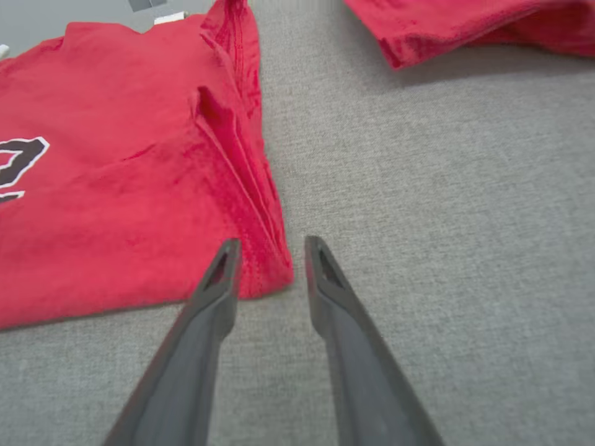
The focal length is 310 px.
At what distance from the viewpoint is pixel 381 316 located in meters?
0.113

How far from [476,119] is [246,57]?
0.463 ft

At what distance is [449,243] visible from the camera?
0.124 m

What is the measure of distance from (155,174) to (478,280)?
0.145m

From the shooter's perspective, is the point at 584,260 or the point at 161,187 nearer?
the point at 584,260

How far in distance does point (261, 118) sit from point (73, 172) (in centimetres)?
11.2

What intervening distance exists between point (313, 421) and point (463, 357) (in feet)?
0.176

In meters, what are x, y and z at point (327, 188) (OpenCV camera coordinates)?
(0.013, -0.015, 0.140)

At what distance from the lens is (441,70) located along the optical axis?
173 millimetres

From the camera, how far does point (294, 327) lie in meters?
0.114

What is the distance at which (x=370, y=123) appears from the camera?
6.19 inches

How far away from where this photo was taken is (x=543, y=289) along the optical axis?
113mm

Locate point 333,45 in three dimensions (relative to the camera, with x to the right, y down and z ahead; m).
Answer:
(0.023, -0.114, 0.198)

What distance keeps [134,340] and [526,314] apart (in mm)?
143

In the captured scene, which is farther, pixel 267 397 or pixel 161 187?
pixel 161 187

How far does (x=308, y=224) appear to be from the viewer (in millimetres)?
132

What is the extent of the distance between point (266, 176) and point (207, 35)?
13.4 centimetres

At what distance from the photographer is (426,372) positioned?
4.11 inches

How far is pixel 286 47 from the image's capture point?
204mm

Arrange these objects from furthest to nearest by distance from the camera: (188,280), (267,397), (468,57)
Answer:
(468,57) > (188,280) > (267,397)

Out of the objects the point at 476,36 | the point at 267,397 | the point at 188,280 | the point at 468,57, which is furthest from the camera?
the point at 468,57

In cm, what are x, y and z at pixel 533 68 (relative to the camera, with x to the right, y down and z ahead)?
(12.3, -8.1, 16.8)

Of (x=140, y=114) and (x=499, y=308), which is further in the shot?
(x=140, y=114)
